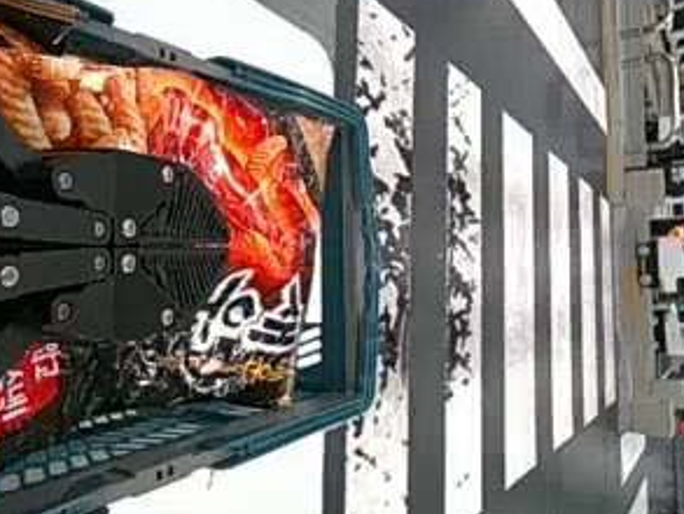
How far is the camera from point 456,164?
2492 millimetres

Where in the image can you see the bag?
[274, 213]

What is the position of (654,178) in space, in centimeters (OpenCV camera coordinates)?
(367.7, -92.1, 559.8)

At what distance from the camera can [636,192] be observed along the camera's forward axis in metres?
5.672

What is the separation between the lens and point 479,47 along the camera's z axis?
2773mm

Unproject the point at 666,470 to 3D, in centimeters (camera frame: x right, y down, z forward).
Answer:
(600.5, 396.9, 888.3)

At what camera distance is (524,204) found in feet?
10.672

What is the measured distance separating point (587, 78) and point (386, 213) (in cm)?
405.2

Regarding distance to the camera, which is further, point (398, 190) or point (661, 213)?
point (661, 213)

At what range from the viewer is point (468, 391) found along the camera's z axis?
8.236ft

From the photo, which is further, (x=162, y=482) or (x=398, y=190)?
(x=398, y=190)

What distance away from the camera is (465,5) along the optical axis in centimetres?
266.4

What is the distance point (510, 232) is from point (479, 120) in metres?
0.728

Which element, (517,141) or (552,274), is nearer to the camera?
(517,141)

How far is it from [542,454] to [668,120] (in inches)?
248.12

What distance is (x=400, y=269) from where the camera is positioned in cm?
206.4

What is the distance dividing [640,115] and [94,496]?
8.478 metres

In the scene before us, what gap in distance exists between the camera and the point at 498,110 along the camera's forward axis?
2.968 meters

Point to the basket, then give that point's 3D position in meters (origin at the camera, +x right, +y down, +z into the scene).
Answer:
[365, 258], at (0.017, 0.001, 0.356)
